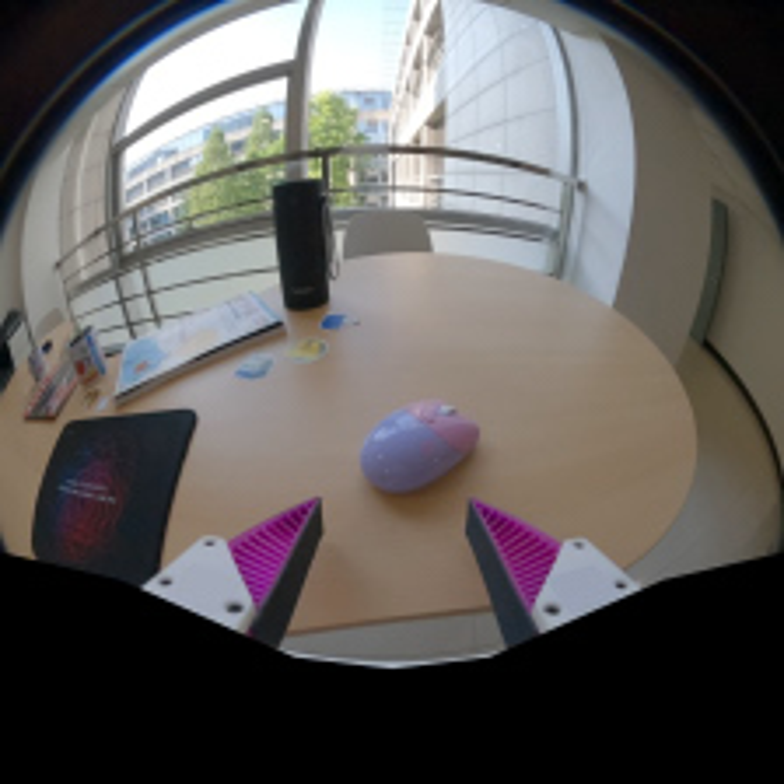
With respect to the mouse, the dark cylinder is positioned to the left in the frame.
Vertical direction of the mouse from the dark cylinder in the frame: down
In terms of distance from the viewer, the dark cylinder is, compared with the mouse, farther.
